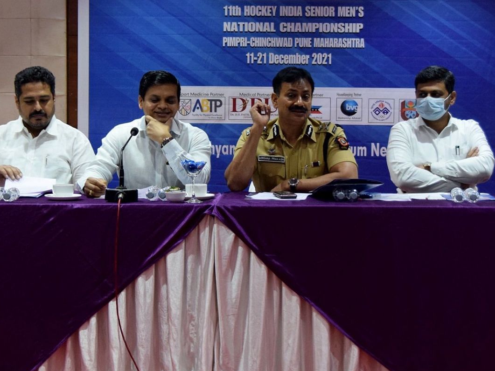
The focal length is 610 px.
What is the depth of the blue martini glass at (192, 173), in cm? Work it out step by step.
Opposite edges: (194, 160), (188, 202)
Real size across the line of sight ≈ 17.4 cm
Size in pixels = √((194 - 188)² + (202 - 160)²) = 42 px
Depth = focal length · real size / size in pixels = 610 · 17.4 / 42 = 252.7 cm
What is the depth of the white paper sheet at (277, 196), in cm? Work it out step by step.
Opposite edges: (246, 196), (308, 196)
Real size across the line of sight ≈ 25.9 cm
Size in pixels = 308 - 246 = 62 px
Depth = focal length · real size / size in pixels = 610 · 25.9 / 62 = 254.8 cm
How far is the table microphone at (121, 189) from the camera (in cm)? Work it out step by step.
Opposite edges: (132, 127), (130, 202)
Real size across the line of sight ≈ 28.8 cm
Size in pixels = √((132 - 130)² + (202 - 127)²) = 75 px
Depth = focal length · real size / size in pixels = 610 · 28.8 / 75 = 234.2 cm
